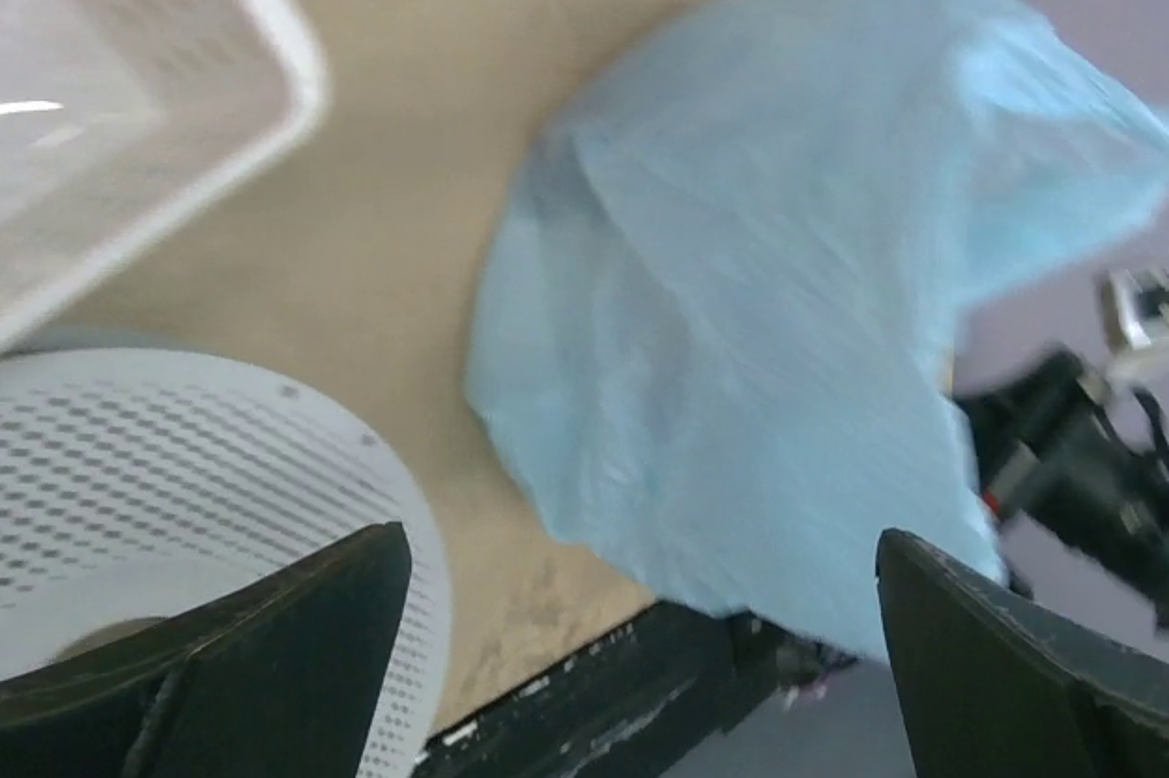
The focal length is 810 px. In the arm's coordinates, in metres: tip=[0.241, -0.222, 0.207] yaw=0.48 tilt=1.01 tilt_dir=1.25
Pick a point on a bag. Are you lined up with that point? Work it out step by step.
Bag: at (756, 313)
Going straight down, the gripper lands at: (301, 427)
Gap right in the image ≈ 0.102 m
Gap up in the image ≈ 0.033 m
Image right, in the arm's axes = (cos(yaw), sin(yaw)) = (cos(0.48), sin(0.48)) = (0.887, 0.462)
Image up, in the arm's axes = (-sin(yaw), cos(yaw)) = (-0.462, 0.887)
Move = gap right × image right + gap up × image up = 0.102 × (0.887, 0.462) + 0.033 × (-0.462, 0.887) = (0.075, 0.076) m
Goal = tip + move = (0.241, -0.222) + (0.075, 0.076) = (0.316, -0.146) m
Length of the move = √(0.075² + 0.076²) = 0.107 m
Lined up (within 0.02 m)? 0.107 ≥ 0.02, so no
